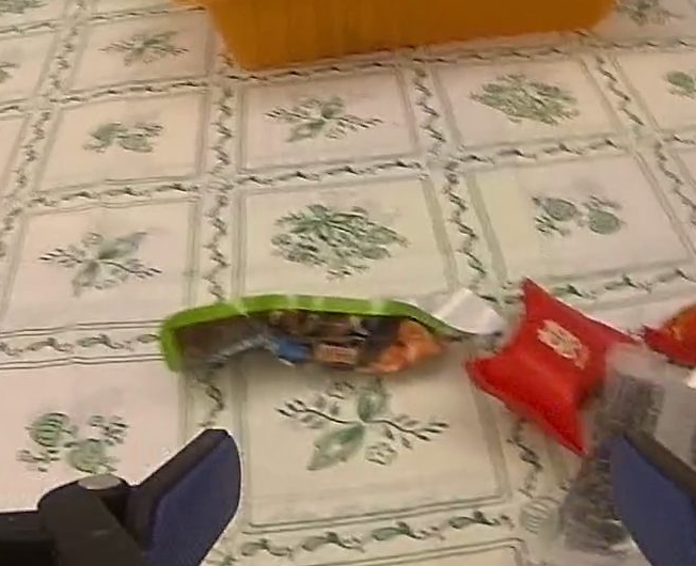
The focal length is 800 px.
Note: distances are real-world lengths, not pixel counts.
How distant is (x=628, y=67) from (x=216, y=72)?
22.3 centimetres

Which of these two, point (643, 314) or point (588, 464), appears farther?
point (643, 314)

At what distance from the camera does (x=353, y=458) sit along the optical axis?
25.3cm

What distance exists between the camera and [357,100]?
0.39 m

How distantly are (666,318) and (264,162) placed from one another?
0.19 metres

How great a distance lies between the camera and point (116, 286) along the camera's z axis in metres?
0.31

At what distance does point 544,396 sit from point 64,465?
0.524 ft

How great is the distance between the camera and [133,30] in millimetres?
453

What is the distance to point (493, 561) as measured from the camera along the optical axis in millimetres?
224

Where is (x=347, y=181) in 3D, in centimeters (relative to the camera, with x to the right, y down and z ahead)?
(-0.1, -4.4, 34.7)

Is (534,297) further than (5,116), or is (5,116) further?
(5,116)

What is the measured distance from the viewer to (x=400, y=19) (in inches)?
15.63

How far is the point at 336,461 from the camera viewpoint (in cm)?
25.2

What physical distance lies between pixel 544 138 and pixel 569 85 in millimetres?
49

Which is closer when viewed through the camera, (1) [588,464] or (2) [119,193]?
(1) [588,464]

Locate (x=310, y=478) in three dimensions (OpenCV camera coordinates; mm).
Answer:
(-13, 62, 248)

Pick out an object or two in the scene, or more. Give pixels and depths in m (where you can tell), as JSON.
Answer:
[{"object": "long green packet", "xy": [307, 336], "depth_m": 0.259}, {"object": "clear packet", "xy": [658, 412]}, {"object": "table", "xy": [345, 174], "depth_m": 0.350}, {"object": "glossy red pillow-shaped pouch", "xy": [548, 361], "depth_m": 0.239}]

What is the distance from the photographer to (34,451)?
25.8 centimetres
